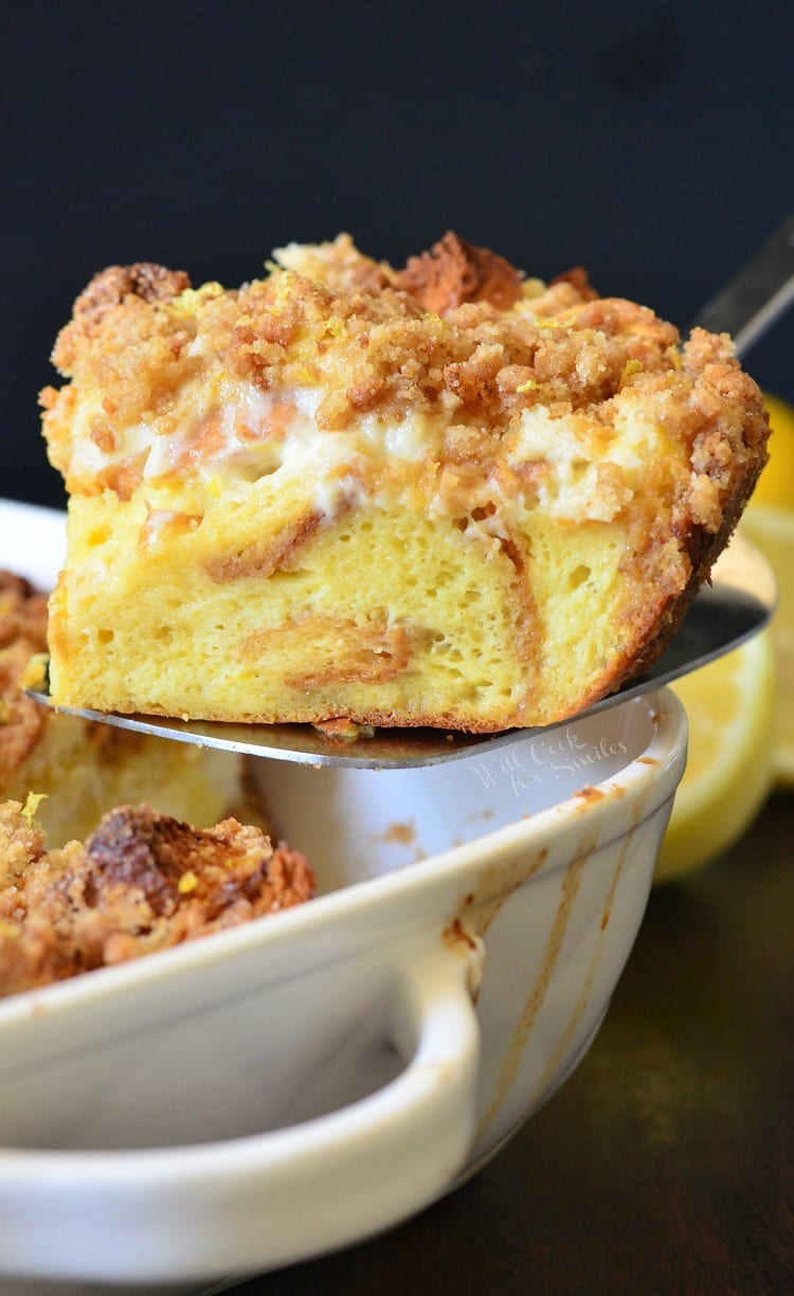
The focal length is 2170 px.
Query: Is the metal spatula near (684,653) at less than 500 millimetres from the camera? Reply YES or NO.
Result: YES
Query: Is the lemon wedge near (722,756) at less than 200 millimetres from the camera? Reply YES or NO.
Result: NO
Query: Is pixel (265,560) at less than 110 millimetres from the camera? Reply YES or NO.
Result: NO
Query: Is pixel (304,410) at less than 400 millimetres from the camera? Reply YES or NO.
Result: YES
Query: Is pixel (376,371) at less than 600 millimetres from the camera? Reply YES or NO.
Result: YES
Query: Is pixel (520,959) at less than 200 millimetres from the camera? Reply YES or NO.
Result: NO
